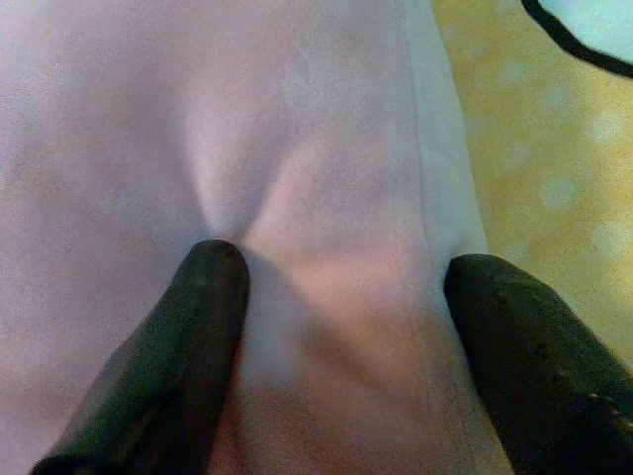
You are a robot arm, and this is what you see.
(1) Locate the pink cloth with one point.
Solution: (308, 128)
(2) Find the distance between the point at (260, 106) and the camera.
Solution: Roughly 9.7cm
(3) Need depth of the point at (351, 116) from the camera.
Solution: Roughly 9.5cm
